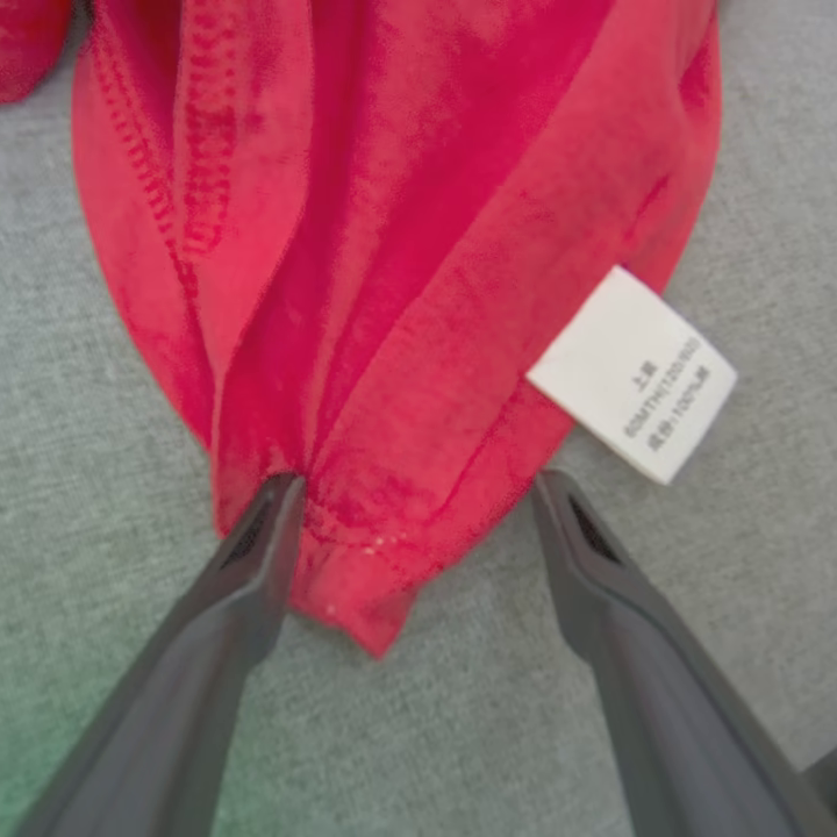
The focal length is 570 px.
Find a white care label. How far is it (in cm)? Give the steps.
Position in the image: (632, 376)
Edge pixels: (571, 322), (707, 431)
Size in the image = √((707 − 571)² + (431 − 322)²) = 174 px
Actual size ≈ 3.6 cm
Depth = focal length × actual size / size in the image = 570 × 3.6 / 174 = 11.8 cm
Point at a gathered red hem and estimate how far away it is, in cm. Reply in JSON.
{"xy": [384, 234], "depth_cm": 10.9}
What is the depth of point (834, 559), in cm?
12.1
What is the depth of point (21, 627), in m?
0.079
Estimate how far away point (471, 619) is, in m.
0.101
